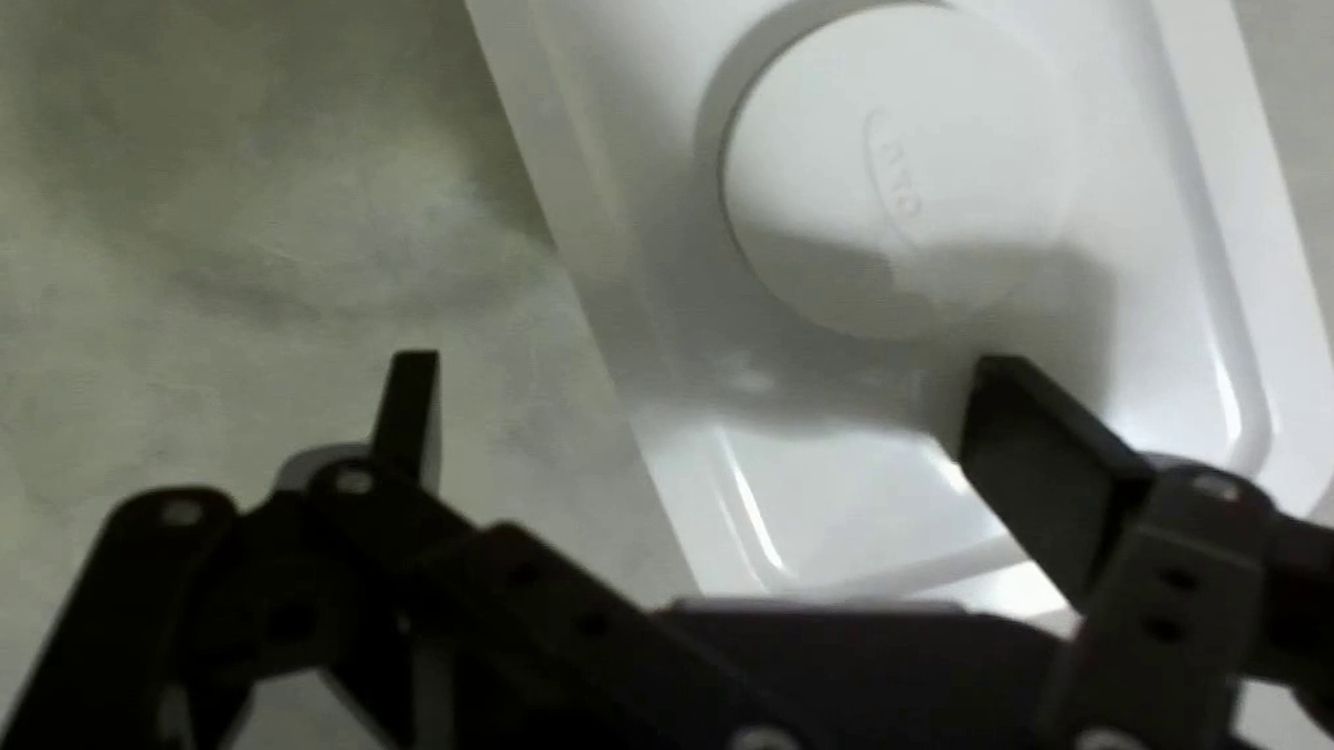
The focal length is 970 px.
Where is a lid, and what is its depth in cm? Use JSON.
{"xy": [860, 31], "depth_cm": 14.7}
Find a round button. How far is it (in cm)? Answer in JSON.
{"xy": [901, 152], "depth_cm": 15.1}
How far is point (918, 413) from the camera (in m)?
0.162
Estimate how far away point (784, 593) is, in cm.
17.1
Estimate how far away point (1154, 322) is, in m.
0.161
